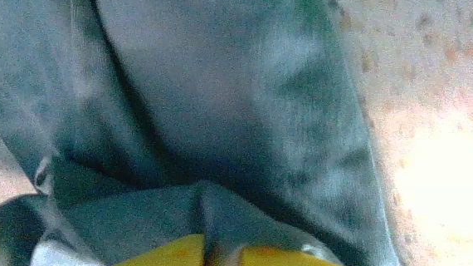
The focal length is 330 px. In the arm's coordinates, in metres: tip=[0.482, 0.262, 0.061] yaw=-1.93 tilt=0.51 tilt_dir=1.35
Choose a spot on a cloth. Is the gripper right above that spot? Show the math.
Cloth: pixel (161, 59)
Going straight down, the gripper lands at: (260, 191)
Offset right in the picture ~ -0.040 m
Offset up in the picture ~ 0.042 m
Picture right, in the arm's axes = (cos(yaw), sin(yaw)) = (cos(-1.93), sin(-1.93)) = (-0.352, -0.936)
Picture up, in the arm's axes = (-sin(yaw), cos(yaw)) = (0.936, -0.352)
Move = offset right * picture right + offset up * picture up = -0.040 * (-0.352, -0.936) + 0.042 * (0.936, -0.352) = (0.053, 0.023) m
Target = tip + move = (0.482, 0.262) + (0.053, 0.023) = (0.535, 0.285) m
Length of the move = sqrt(0.053**2 + 0.023**2) = 0.058 m
Lined up (within 0.02 m)? 0.058 >= 0.02, so no
